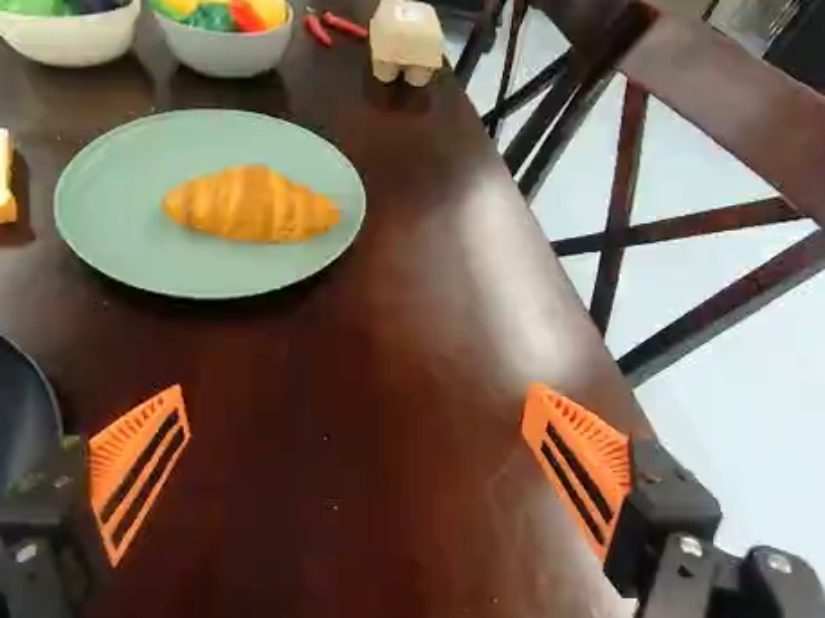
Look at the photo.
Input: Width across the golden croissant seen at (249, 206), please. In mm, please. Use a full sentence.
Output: The true width of the golden croissant seen at (249, 206) is 59 millimetres.
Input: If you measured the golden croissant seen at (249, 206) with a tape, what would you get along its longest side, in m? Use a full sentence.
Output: At full length, the golden croissant seen at (249, 206) measures close to 0.138 metres.
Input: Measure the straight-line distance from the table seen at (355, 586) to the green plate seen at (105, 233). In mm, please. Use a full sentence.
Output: In the real scene, the table seen at (355, 586) and the green plate seen at (105, 233) are separated by 303 millimetres, point to point.
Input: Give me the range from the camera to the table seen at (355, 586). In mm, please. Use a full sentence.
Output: In camera coordinates, the table seen at (355, 586) has a depth of 221 millimetres.
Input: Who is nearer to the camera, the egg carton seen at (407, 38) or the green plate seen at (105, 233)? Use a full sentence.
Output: Of the egg carton seen at (407, 38) and the green plate seen at (105, 233), nearest the camera position is the green plate.
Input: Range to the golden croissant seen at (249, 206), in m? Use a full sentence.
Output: The z-distance from the camera to the golden croissant seen at (249, 206) is 0.339 metres.
